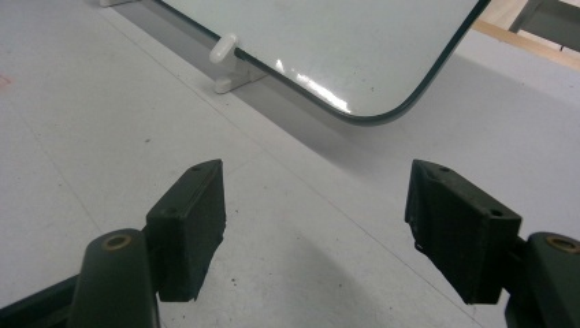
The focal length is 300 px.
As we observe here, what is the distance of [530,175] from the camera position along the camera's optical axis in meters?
0.192

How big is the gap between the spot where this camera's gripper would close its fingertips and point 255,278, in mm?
54

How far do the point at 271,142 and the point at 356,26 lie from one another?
3.25 inches

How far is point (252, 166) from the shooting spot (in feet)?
0.563

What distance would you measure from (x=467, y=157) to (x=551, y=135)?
0.085 meters

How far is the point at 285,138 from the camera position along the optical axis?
0.617 ft

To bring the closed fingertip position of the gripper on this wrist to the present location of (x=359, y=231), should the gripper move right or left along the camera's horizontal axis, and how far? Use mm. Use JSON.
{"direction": "right", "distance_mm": 27}

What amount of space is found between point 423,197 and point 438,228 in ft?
0.033

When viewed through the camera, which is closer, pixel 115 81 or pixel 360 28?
pixel 360 28

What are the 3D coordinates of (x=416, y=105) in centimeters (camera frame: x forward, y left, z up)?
(22.6, -9.7, 4.4)

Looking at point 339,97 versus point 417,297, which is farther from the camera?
point 339,97

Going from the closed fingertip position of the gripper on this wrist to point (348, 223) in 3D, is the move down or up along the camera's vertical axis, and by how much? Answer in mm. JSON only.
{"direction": "down", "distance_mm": 24}

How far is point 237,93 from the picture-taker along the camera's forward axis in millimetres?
212

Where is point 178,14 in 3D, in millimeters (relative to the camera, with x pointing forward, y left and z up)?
(219, 82, 111)

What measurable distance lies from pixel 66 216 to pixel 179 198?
10.5cm

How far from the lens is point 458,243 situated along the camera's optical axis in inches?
2.91

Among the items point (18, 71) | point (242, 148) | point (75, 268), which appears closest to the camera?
point (75, 268)

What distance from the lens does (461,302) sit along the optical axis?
0.134m

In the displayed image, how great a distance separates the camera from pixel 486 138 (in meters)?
0.211

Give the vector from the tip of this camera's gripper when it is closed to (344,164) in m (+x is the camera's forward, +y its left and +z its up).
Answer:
(0.067, -0.024, 0.006)

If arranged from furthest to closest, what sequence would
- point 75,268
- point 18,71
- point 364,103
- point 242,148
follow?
point 18,71
point 242,148
point 364,103
point 75,268

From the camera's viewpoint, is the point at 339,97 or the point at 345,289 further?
the point at 339,97

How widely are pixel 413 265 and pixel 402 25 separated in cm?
12.4

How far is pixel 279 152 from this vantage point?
18.0 cm

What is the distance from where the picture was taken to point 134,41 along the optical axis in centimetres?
24.2

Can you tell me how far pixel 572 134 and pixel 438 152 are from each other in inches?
4.83

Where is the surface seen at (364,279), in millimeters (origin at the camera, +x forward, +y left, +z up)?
(136, -34, -53)
